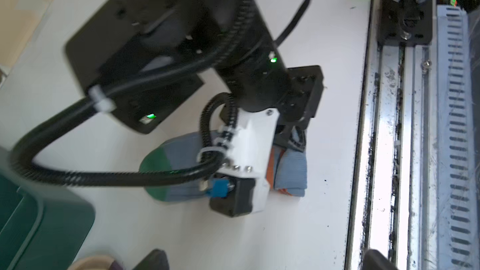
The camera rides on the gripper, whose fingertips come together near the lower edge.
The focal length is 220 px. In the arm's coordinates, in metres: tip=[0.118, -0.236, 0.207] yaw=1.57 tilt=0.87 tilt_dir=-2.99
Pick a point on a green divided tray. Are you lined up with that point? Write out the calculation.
Green divided tray: pixel (18, 224)
Going straight down, the gripper lands at: (292, 243)
Offset right in the image: about -0.345 m
Offset up in the image: about 0.024 m
Image right, in the arm's axes = (cos(yaw), sin(yaw)) = (cos(1.57), sin(1.57)) = (0.001, 1.000)
Image up, in the arm's axes = (-sin(yaw), cos(yaw)) = (-1.000, 0.001)
Move = offset right * image right + offset up * image up = -0.345 * (0.001, 1.000) + 0.024 * (-1.000, 0.001) = (-0.024, -0.345) m
Goal = tip + move = (0.118, -0.236) + (-0.024, -0.345) = (0.094, -0.581) m
Distance to move = sqrt((-0.024)^2 + (-0.345)^2) = 0.346 m
Lined up (within 0.02 m)? 0.346 >= 0.02, so no
